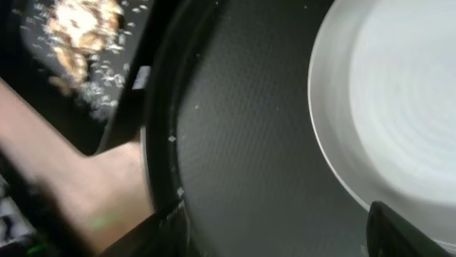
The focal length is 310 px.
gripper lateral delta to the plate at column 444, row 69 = 4.2 inches to the right.
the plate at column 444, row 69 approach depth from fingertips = 4.4 inches.
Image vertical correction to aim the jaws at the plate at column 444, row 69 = Up.
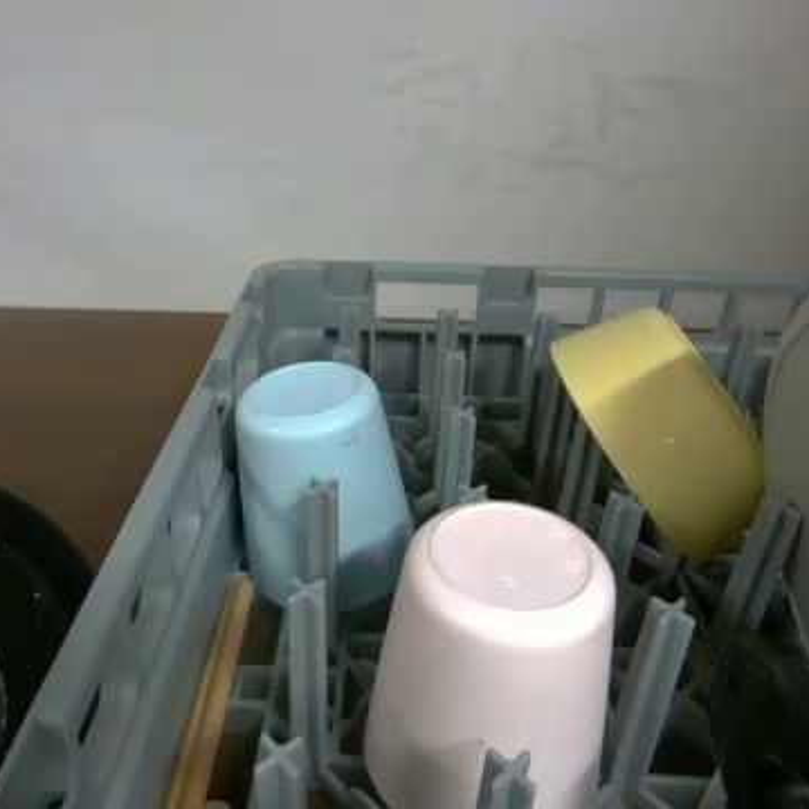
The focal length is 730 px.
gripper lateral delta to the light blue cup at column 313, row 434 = 0.5 inches to the left.
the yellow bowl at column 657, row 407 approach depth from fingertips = 7.1 inches.
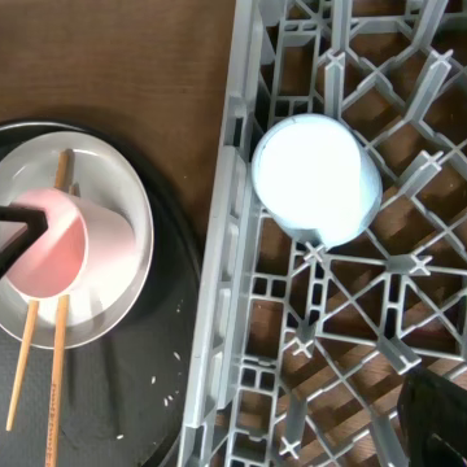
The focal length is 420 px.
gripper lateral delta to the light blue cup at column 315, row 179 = 2.5 inches to the right.
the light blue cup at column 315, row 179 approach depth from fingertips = 5.4 inches.
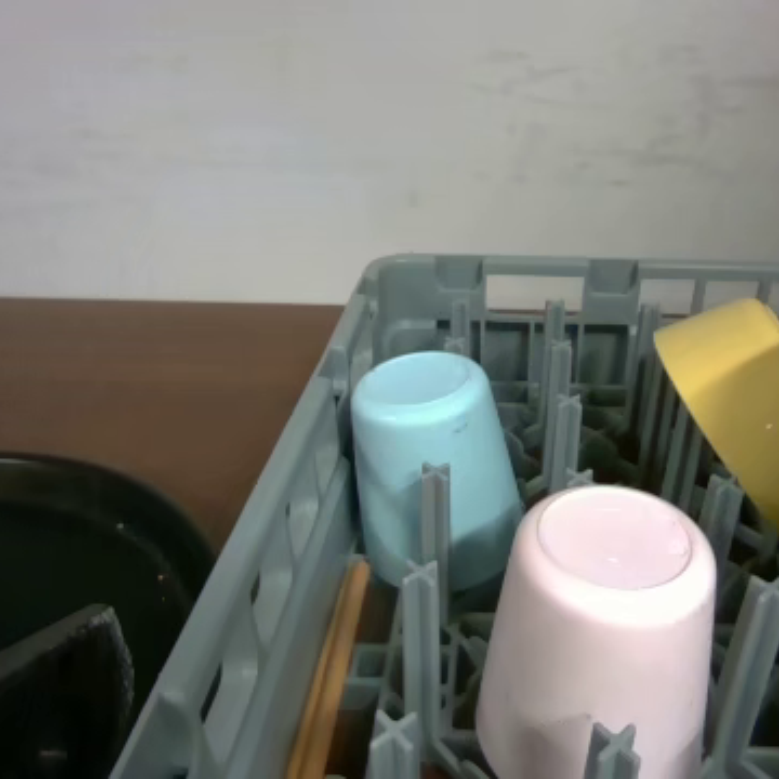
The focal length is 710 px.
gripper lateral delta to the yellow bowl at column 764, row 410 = 4.7 inches to the right.
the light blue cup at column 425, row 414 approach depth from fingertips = 6.6 inches.
